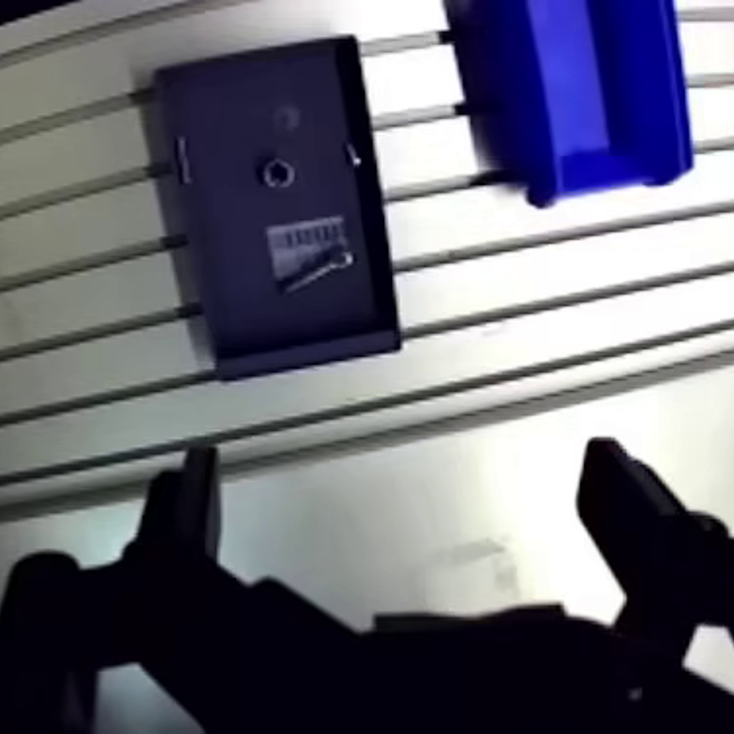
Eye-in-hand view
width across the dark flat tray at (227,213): 5.6 inches
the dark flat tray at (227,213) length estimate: 8.3 inches
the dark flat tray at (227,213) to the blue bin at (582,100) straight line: 10.2 inches
